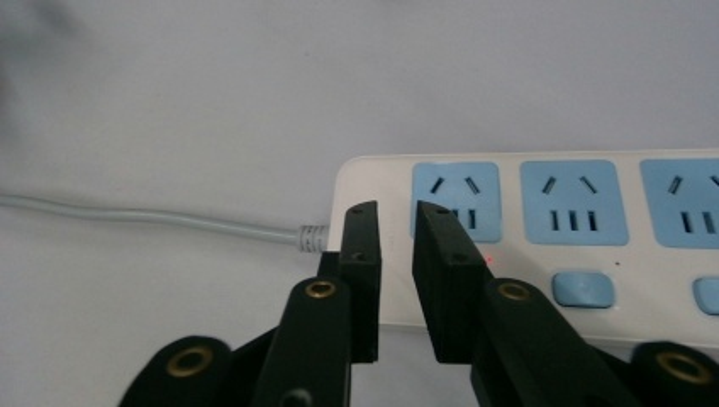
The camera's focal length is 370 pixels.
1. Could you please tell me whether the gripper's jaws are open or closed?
Partly open, with a gap.
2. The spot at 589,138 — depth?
Approximately 16.9 cm
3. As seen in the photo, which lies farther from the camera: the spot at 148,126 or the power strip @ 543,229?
The spot at 148,126
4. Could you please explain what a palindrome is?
A palindrome is a word or phrase that reads the same forwards and backwards, such as "level".
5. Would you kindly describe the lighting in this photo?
The lighting is rather dim and soft, giving the scene a slightly greyish look.
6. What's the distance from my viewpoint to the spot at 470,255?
Approximately 7.6 cm
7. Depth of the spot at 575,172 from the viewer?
Approximately 13.7 cm
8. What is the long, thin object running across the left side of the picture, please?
A light grey cable.
